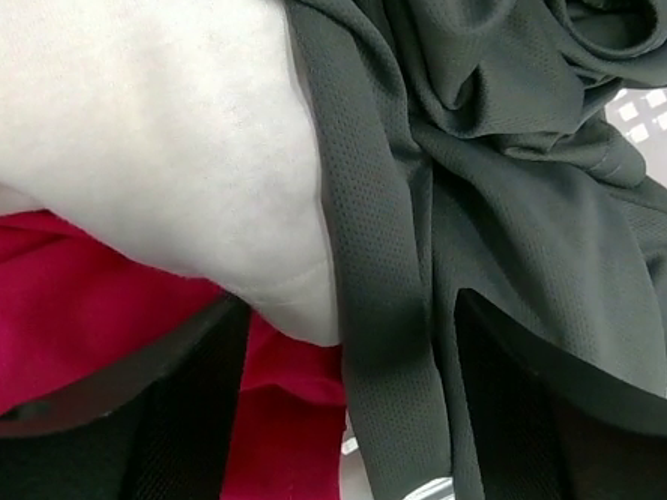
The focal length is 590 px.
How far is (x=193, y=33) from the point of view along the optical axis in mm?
112

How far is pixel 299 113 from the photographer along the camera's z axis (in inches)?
4.69

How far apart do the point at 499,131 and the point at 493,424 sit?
79 millimetres

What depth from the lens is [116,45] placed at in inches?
4.31

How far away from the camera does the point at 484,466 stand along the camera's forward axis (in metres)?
0.12

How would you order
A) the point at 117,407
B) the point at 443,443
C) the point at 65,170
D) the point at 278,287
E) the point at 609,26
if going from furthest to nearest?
the point at 609,26 → the point at 443,443 → the point at 278,287 → the point at 65,170 → the point at 117,407

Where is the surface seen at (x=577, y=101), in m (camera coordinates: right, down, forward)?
(0.072, -0.044, 0.167)

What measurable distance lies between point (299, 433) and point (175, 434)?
81 mm

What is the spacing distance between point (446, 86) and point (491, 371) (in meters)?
0.07

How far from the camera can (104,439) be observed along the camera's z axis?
6.7cm

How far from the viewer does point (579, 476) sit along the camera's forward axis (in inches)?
2.69

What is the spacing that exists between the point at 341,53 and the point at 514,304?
0.08 m

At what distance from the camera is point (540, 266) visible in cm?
14.9

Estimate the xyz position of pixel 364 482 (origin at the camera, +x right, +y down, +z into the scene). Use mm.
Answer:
(9, 70, 177)

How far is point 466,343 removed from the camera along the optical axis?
5.28 inches

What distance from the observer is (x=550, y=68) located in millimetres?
161

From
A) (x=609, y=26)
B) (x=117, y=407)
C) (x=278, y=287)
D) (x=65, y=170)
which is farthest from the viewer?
(x=609, y=26)

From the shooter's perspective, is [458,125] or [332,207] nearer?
[332,207]

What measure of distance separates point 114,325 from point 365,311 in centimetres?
5.6

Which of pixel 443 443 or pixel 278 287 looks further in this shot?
pixel 443 443

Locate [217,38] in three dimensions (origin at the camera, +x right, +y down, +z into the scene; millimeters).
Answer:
(-23, -41, 114)

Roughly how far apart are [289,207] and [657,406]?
0.08 meters

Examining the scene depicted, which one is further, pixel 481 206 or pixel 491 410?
pixel 481 206
